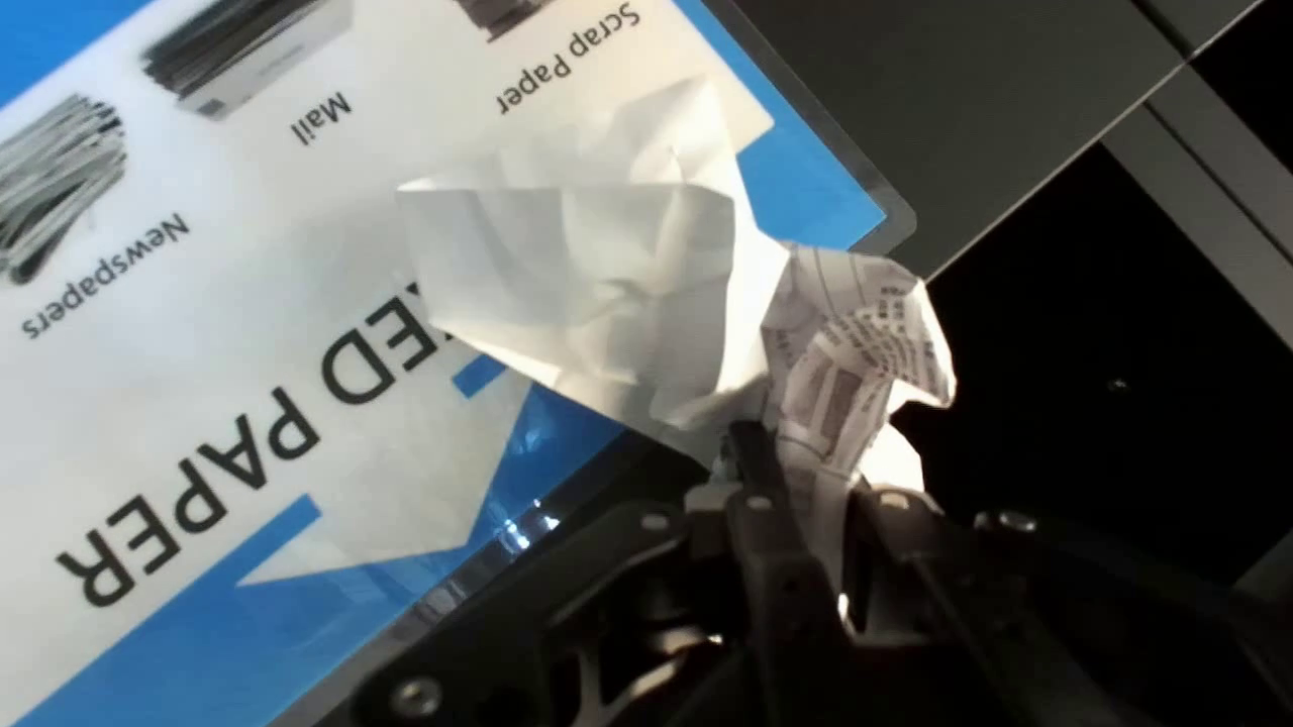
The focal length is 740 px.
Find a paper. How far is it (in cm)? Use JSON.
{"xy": [603, 271], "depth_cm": 15.4}
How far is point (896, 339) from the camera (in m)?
0.147
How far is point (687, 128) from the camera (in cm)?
14.4
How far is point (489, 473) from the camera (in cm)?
19.0
